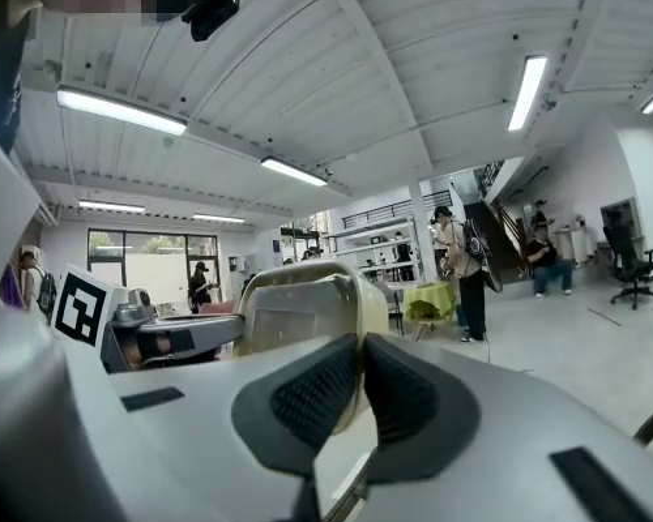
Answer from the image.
- camera depth of pixel (479, 105): 4.9 feet
- pixel (509, 282) distance from lens: 8.4 feet
- nearer item, pixel (344, 215) vs pixel (490, 95): Pixel (490, 95)
- pixel (479, 105) / pixel (255, 268) distance: 18.8 feet
